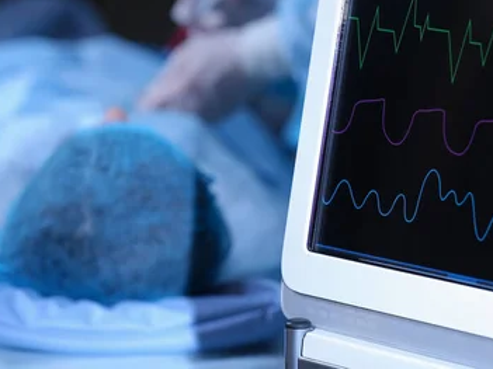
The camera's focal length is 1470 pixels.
Input: Which lies at the greater depth: the point at (x=441, y=263) or the white latex glove at (x=219, y=70)?
A. the white latex glove at (x=219, y=70) B. the point at (x=441, y=263)
Output: A.
Input: Between the white latex glove at (x=219, y=70) and the point at (x=320, y=167), what's the distance?
A. 0.49 meters B. 0.87 meters
Output: A.
Input: How far does the blue surgical cap lie from the point of view of this shot?
A. 2.60 meters B. 0.59 meters C. 1.23 meters
Output: C.
Input: How far is the point at (x=320, y=167) from me, looking through this camera?
A. 1.79 meters B. 1.00 meters
Output: B.
Input: How far would I have to move to get from the blue surgical cap at (x=113, y=222) to the point at (x=141, y=282) in a straight line?
A. 0.06 meters B. 0.04 meters
Output: A.
Input: What's the range from the camera to the point at (x=125, y=69)?
A. 1.71 meters B. 0.81 meters
Output: A.
Input: Work out how far the point at (x=141, y=282) is from the camera's viewpoint.
A. 1.95 meters B. 0.80 meters C. 1.25 meters
Output: C.
Input: What's the 3D distance the point at (x=125, y=69) to the point at (x=441, y=263)?
A. 1.20 meters B. 0.82 meters
Output: B.
